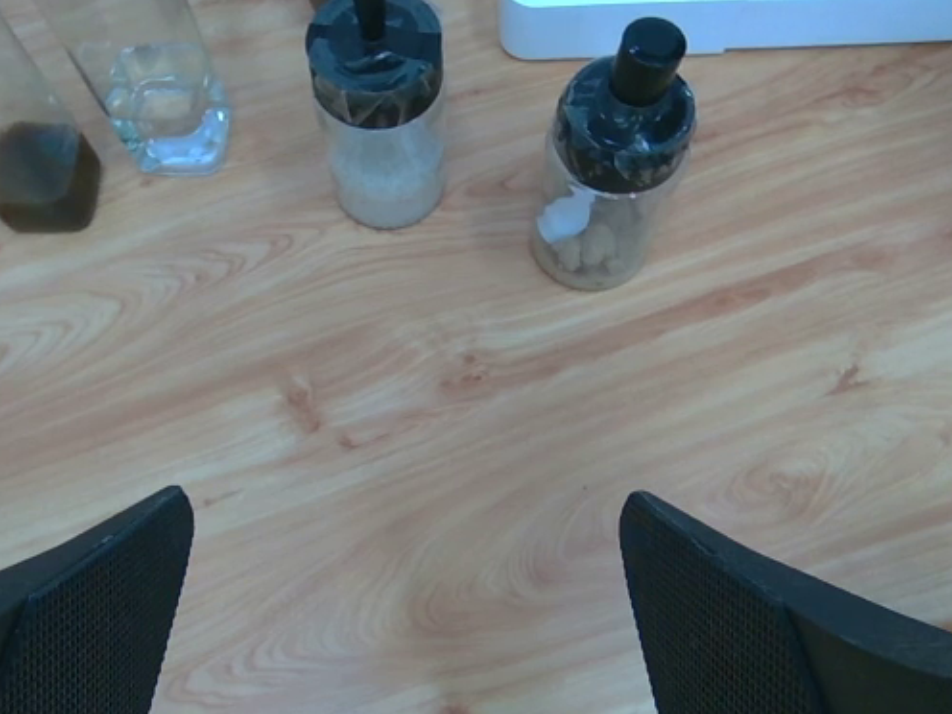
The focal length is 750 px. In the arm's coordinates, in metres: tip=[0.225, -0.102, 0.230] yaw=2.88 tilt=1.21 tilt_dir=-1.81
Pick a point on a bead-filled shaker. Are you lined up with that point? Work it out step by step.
Bead-filled shaker: at (624, 116)
Where the gripper would land if lowered straight down: (437, 611)
Error right in the image ≈ 0.081 m
Error up in the image ≈ 0.183 m
Image right, in the arm's axes = (cos(yaw), sin(yaw)) = (cos(2.88), sin(2.88)) = (-0.966, 0.259)
Image up, in the arm's axes = (-sin(yaw), cos(yaw)) = (-0.259, -0.966)
Move = error right × image right + error up × image up = 0.081 × (-0.966, 0.259) + 0.183 × (-0.259, -0.966) = (-0.126, -0.156) m
Target = tip + move = (0.225, -0.102) + (-0.126, -0.156) = (0.099, -0.258) m
Length of the move = √((-0.126)² + (-0.156)²) = 0.201 m
Lined up (within 0.02 m)? 0.201 ≥ 0.02, so no
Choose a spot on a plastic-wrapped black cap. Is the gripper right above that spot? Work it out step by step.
Plastic-wrapped black cap: at (655, 47)
Where the gripper would land if lowered straight down: (437, 611)
Error right in the image ≈ 0.089 m
Error up in the image ≈ 0.193 m
Image right, in the arm's axes = (cos(yaw), sin(yaw)) = (cos(2.88), sin(2.88)) = (-0.966, 0.259)
Image up, in the arm's axes = (-sin(yaw), cos(yaw)) = (-0.259, -0.966)
Move = error right × image right + error up × image up = 0.089 × (-0.966, 0.259) + 0.193 × (-0.259, -0.966) = (-0.136, -0.163) m
Target = tip + move = (0.225, -0.102) + (-0.136, -0.163) = (0.089, -0.265) m
Length of the move = √((-0.136)² + (-0.163)²) = 0.212 m
Lined up (within 0.02 m)? 0.212 ≥ 0.02, so no
